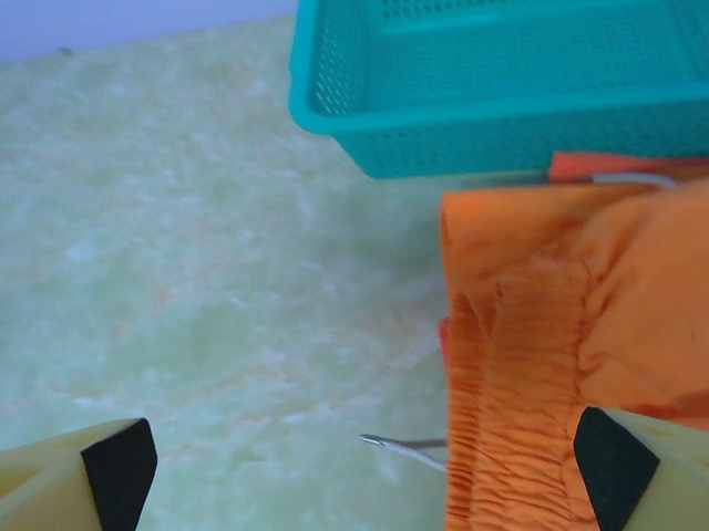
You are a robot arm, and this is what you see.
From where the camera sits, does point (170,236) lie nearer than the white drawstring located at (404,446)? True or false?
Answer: False
